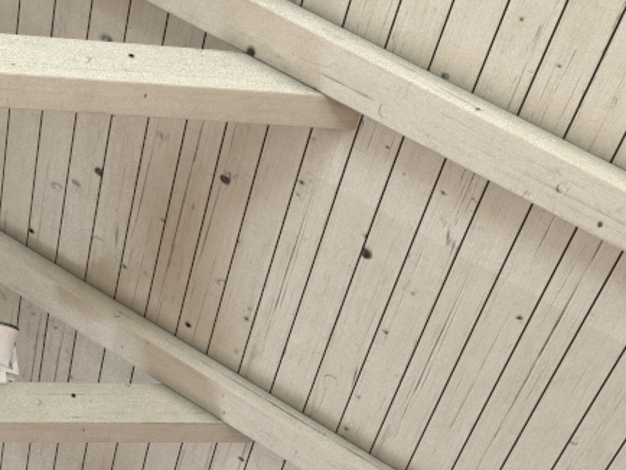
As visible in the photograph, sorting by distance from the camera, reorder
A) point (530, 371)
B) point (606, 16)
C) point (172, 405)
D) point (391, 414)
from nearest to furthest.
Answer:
point (606, 16) < point (530, 371) < point (391, 414) < point (172, 405)

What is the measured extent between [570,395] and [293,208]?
456mm

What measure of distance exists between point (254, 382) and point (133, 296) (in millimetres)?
245

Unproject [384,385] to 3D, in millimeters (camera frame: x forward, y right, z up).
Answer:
(1872, 105, -219)

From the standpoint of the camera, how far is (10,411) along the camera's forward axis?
1.91 m

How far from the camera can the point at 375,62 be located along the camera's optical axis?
5.29 ft

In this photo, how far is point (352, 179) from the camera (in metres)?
1.75

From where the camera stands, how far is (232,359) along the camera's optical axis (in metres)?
2.00

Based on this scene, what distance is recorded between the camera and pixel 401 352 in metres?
1.83

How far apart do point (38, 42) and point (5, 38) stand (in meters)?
0.04

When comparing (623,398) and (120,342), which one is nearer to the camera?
(623,398)

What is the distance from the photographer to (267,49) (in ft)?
5.51

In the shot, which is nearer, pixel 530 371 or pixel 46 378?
pixel 530 371

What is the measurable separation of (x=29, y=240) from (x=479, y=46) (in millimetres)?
877

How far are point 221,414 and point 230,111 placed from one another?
565mm

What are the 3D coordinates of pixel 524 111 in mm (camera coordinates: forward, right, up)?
(1590, 246, 139)

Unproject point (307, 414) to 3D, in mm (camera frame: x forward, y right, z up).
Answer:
(1972, -6, -276)

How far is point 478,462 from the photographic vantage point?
1846mm

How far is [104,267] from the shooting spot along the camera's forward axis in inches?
81.0

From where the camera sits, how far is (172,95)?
5.29ft

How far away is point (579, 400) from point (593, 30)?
486mm

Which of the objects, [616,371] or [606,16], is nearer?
[606,16]

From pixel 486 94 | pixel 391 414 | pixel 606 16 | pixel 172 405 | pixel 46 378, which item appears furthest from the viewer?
pixel 46 378
